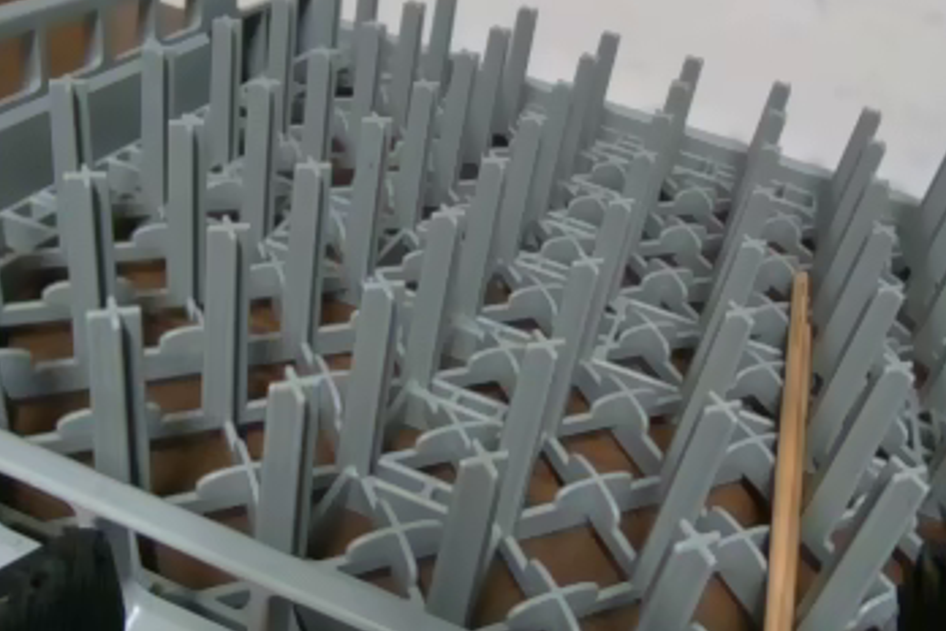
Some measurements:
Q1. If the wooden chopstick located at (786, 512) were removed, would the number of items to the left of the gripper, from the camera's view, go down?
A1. No.

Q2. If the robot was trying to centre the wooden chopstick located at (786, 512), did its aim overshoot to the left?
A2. Yes.

